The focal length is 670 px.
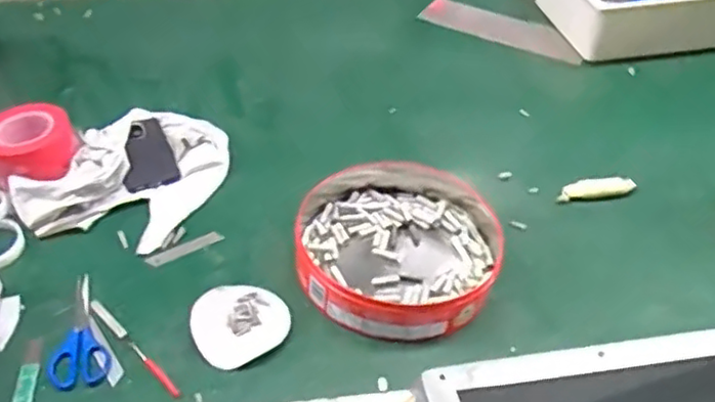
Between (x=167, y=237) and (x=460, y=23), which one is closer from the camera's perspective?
(x=167, y=237)

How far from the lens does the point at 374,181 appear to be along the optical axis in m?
0.965

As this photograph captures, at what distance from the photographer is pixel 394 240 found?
887mm

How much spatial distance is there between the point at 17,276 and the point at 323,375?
42.8 centimetres

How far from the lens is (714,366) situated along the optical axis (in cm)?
44.0

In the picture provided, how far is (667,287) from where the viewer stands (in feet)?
2.764

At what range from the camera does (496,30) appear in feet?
4.194

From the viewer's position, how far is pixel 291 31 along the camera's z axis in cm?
147.3

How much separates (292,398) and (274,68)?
93.6 cm

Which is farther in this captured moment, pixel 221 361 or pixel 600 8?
pixel 600 8

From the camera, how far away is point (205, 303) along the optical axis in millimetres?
793

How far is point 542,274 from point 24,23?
3.623 feet

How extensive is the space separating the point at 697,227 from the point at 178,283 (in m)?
0.673

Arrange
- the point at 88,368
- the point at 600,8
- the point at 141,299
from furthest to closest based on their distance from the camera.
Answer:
the point at 600,8, the point at 141,299, the point at 88,368

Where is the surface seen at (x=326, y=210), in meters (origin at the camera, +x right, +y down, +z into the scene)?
(-0.044, 0.013, 0.923)

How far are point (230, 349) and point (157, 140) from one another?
40.8cm

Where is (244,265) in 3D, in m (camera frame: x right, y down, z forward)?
(-0.149, 0.085, 0.868)

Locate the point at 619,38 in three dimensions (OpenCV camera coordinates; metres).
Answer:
(0.423, -0.264, 1.146)

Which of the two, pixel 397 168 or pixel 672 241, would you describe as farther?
pixel 397 168

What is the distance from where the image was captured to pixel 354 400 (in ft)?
2.327

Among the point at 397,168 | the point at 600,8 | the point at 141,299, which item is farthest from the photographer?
the point at 600,8

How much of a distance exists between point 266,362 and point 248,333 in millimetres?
44

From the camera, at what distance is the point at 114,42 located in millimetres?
1433
